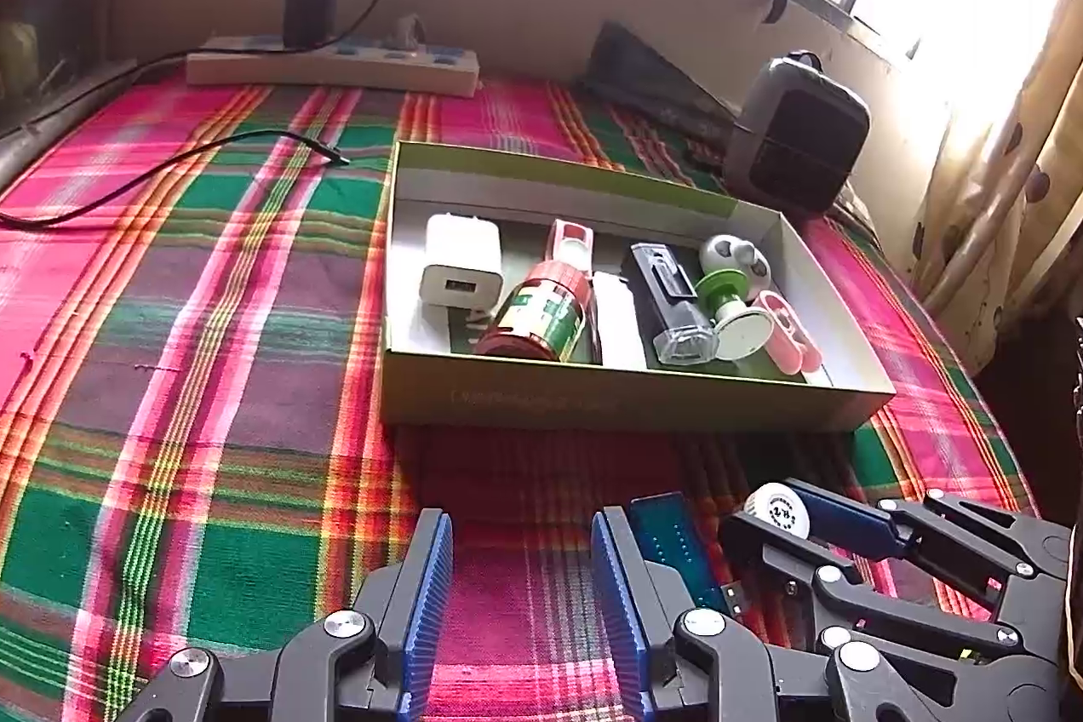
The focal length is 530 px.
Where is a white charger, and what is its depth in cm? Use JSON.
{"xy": [464, 272], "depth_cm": 20.4}
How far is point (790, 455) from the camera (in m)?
0.216
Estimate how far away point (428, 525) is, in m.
0.112
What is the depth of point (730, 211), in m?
0.294
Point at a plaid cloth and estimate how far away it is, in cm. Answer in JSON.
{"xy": [118, 445], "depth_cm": 14.1}
